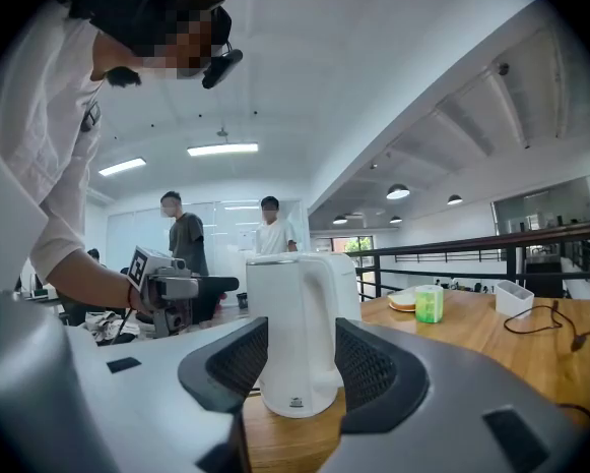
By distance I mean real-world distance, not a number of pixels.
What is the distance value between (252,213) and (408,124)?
3311mm

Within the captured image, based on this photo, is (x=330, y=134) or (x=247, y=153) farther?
(x=247, y=153)

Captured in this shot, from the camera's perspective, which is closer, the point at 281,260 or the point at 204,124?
the point at 281,260

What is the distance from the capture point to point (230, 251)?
3.388m

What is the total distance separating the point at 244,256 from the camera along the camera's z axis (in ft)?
11.367

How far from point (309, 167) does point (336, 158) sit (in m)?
1.488

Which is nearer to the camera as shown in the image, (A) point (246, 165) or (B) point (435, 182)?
(A) point (246, 165)

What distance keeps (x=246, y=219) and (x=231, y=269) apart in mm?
1215

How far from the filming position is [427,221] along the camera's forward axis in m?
5.398

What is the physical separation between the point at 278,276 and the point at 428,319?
528 mm

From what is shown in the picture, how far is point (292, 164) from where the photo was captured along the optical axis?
3.908 meters

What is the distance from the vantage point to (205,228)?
330.2cm

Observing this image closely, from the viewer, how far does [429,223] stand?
209.17 inches

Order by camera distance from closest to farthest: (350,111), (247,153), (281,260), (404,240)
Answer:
(281,260) → (350,111) → (247,153) → (404,240)

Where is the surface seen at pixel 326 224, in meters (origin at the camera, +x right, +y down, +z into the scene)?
(1.273, -0.499, 6.158)

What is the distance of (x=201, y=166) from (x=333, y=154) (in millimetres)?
3184

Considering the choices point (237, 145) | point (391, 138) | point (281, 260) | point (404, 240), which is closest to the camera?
point (281, 260)

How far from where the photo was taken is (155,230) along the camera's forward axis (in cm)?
301.4

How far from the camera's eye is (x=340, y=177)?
91.36 inches

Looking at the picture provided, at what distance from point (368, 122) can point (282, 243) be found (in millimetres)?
1725

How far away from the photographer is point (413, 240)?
616.2 centimetres

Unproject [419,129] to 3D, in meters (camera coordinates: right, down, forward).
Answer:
(2.916, -2.563, 2.631)

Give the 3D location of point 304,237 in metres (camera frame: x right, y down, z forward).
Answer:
(0.223, 0.024, 3.744)
